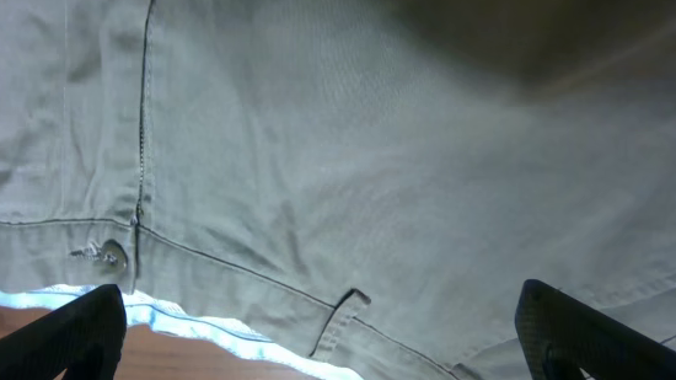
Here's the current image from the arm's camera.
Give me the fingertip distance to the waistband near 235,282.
~11.8 cm
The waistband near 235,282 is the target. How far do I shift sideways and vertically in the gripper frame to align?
4.2 cm left, 6.6 cm down
